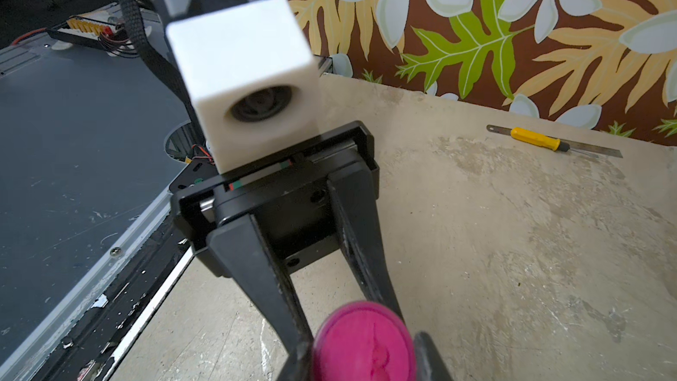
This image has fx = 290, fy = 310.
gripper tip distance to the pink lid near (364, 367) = 9 mm
